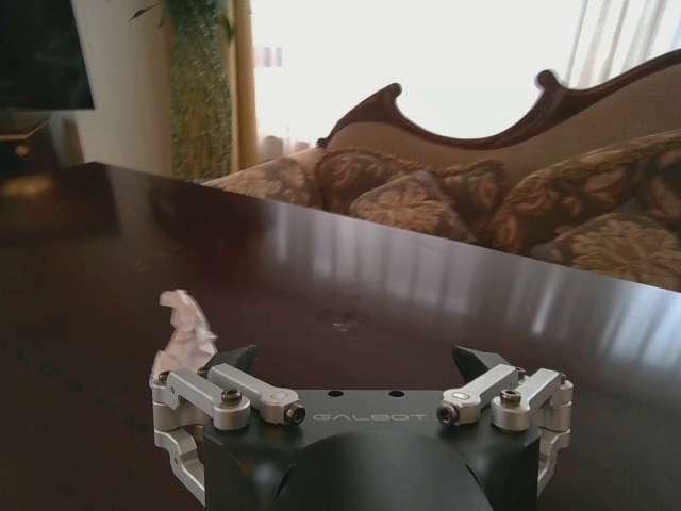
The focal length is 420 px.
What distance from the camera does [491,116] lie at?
80.27 inches

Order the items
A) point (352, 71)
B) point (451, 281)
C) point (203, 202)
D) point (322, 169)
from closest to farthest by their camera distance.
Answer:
point (451, 281)
point (203, 202)
point (322, 169)
point (352, 71)

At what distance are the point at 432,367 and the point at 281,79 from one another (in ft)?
8.322

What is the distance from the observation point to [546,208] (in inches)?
50.42

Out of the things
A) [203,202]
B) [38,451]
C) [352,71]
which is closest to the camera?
[38,451]

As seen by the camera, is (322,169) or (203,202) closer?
(203,202)

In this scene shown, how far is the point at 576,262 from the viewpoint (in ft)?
3.701

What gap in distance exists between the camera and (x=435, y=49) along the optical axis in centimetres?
205.5

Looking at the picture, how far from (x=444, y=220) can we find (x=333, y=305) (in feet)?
3.323

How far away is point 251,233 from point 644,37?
2.015 metres

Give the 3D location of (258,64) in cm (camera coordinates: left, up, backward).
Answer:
(47.9, 120.0, -256.3)

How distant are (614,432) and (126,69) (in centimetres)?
288.1

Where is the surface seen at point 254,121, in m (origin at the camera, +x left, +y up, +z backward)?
(0.513, 0.869, -2.647)

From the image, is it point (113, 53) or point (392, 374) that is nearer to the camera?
point (392, 374)

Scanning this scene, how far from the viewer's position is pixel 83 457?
22.7 centimetres

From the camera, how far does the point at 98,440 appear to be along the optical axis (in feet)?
0.779

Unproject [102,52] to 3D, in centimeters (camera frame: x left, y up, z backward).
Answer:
(129.9, 114.8, -230.1)

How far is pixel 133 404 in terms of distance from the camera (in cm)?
26.2

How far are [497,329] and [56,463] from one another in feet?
1.040

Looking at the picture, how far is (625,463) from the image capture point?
24.2 centimetres

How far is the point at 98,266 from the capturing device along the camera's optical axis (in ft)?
1.372

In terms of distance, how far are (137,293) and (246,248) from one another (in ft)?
0.417

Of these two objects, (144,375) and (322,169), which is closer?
(144,375)
